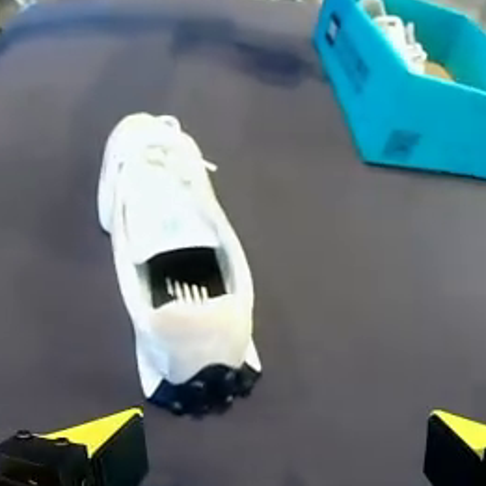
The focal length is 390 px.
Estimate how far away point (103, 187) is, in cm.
32.5
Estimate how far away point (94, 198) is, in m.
0.36
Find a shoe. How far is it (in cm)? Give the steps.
Location: (185, 283)
Edges: (117, 277), (240, 246)
Apparent size = √((240 − 117)² + (277 − 246)²) = 127 px
True size ≈ 8.6 cm
Depth = focal length × true size ÷ apparent size = 390 × 8.6 ÷ 127 = 26.4 cm
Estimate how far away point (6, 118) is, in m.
0.40
